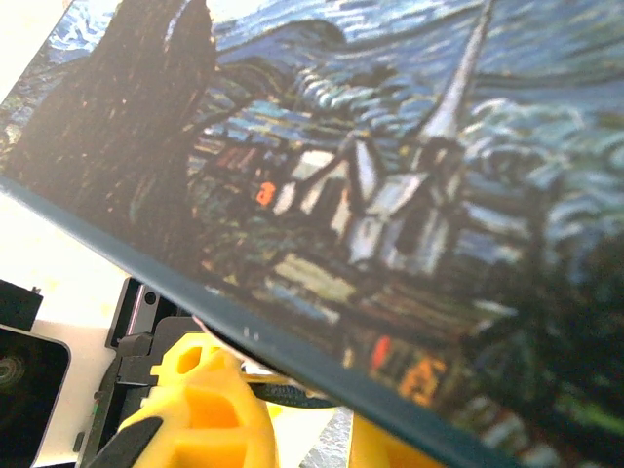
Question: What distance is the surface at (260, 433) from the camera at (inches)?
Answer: approx. 2.4 in

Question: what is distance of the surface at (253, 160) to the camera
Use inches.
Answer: approx. 2.6 in

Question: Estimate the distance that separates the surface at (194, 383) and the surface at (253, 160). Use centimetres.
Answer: approx. 4.5 cm

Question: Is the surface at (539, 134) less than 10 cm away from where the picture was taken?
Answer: yes

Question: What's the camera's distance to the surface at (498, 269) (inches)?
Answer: approx. 1.9 in

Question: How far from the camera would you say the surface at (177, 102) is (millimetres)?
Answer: approx. 74 mm

